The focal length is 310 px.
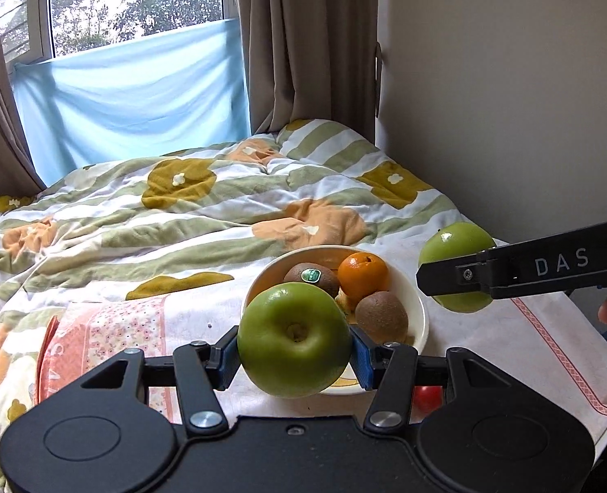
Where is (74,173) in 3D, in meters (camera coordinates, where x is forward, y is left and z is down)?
(1.007, 0.976, -0.329)

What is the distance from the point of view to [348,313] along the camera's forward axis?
343 millimetres

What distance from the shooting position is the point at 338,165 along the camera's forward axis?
107.1cm

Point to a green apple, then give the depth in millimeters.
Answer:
(293, 341), 117 millimeters

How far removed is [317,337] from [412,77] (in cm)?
129.7

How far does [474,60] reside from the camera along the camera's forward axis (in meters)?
0.762

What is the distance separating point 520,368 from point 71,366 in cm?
54.1

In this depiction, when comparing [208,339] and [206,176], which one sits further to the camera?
[206,176]

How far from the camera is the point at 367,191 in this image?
0.868 meters

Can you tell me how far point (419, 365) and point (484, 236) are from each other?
0.103m

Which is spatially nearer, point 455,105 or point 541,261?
point 541,261

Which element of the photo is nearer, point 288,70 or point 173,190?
point 173,190

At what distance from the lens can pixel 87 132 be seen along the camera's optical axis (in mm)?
1126

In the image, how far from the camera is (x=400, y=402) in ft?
0.218

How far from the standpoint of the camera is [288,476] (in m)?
0.044

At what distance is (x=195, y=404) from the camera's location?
65mm

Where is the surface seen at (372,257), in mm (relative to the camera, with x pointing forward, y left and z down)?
(341, -78, 12)

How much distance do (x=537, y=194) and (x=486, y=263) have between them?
89.3cm
